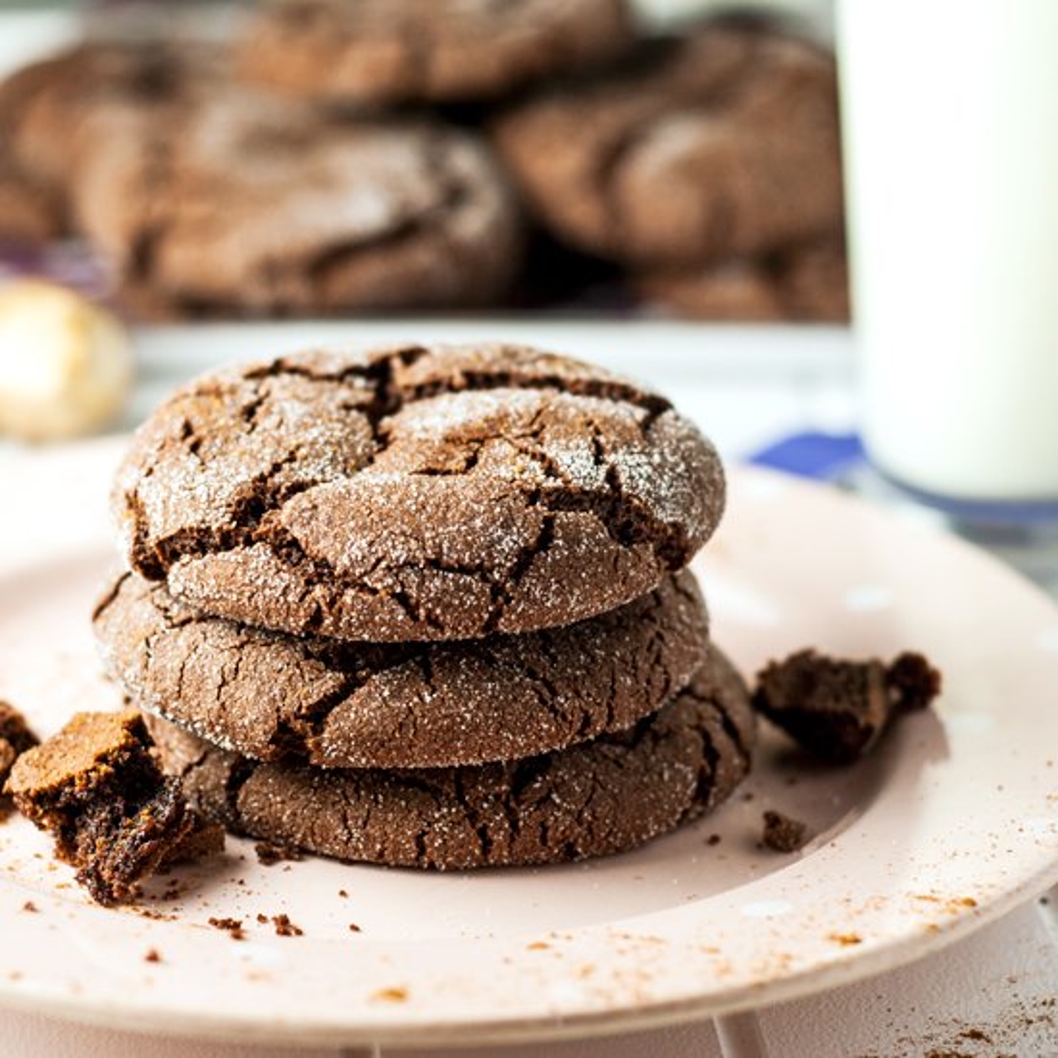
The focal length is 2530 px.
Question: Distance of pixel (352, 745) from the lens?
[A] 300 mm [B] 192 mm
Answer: [A] 300 mm

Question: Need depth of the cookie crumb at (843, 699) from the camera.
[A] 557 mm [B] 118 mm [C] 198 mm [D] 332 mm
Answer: [D] 332 mm

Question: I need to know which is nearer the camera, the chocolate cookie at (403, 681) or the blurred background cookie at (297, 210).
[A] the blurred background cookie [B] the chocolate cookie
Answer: [B] the chocolate cookie

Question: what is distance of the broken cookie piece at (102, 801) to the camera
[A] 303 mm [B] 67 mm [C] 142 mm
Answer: [A] 303 mm

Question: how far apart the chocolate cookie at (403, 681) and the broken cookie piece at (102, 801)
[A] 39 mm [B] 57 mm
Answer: [A] 39 mm

